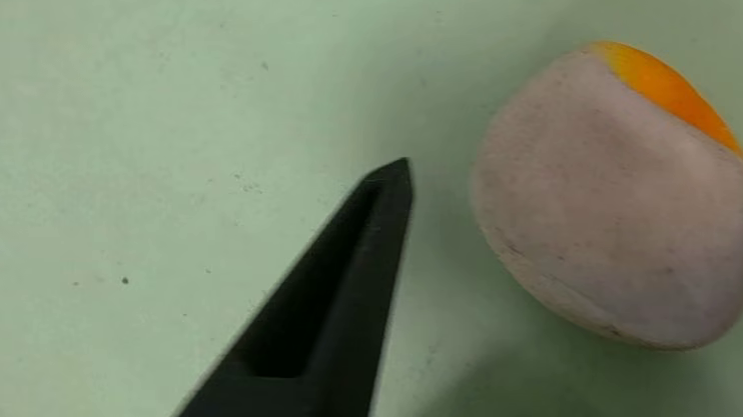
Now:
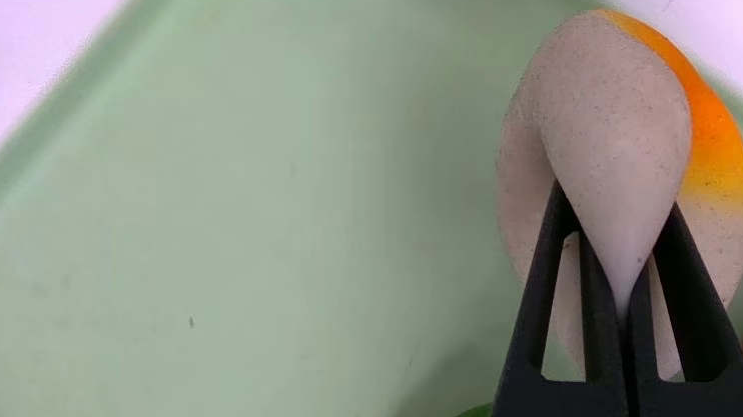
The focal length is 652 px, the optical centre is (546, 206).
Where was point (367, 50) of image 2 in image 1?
out of view
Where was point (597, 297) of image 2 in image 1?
on the gripper
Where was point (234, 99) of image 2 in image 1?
out of view
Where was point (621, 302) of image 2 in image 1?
on the gripper
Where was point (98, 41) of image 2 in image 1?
out of view
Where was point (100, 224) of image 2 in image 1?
out of view
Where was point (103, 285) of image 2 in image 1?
[6, 215]
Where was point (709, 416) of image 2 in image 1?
on the gripper
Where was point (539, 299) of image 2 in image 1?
on the gripper
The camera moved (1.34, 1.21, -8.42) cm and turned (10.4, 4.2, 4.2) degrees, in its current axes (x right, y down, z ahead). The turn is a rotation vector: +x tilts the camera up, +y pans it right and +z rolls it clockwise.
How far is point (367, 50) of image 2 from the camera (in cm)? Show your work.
Same point in image 1: out of view, so can't triangulate
Estimated depth ~ 24.5 cm
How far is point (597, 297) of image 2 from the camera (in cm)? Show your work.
Same point in image 1: it moves with the camera, so can't triangulate
Estimated depth ~ 9.0 cm
